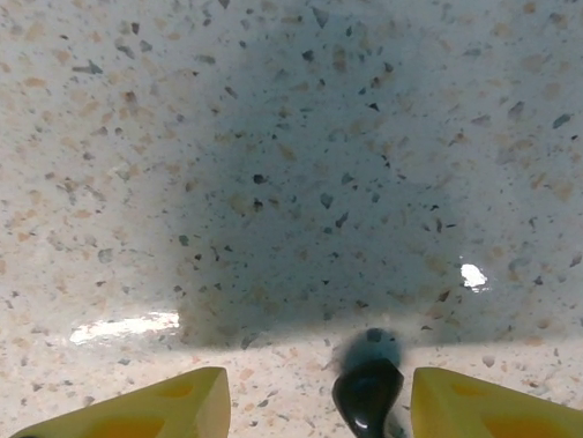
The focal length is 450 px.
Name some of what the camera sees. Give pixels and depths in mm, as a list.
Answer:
- black earbud (370, 408): 98 mm

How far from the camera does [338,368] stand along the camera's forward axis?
106 mm

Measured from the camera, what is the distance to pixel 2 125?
9.1 centimetres

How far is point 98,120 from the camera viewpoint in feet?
0.295

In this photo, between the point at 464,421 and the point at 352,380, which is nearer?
the point at 464,421

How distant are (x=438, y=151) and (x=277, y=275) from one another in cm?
4.2

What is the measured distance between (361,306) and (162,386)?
44 mm

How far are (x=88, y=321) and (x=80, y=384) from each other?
0.71 inches

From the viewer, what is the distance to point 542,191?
0.292ft

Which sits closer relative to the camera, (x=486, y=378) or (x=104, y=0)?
(x=104, y=0)

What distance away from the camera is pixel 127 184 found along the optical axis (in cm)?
9.4

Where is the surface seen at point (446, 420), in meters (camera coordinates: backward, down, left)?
(-0.070, 0.032, -0.025)

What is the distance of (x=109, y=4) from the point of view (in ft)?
0.272

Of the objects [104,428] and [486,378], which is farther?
[486,378]

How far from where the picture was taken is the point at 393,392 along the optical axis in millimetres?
99

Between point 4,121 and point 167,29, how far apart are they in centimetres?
3.8

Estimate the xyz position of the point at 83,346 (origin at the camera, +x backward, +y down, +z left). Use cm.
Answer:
(-10.7, 3.0, 4.9)

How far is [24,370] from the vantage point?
11.0cm
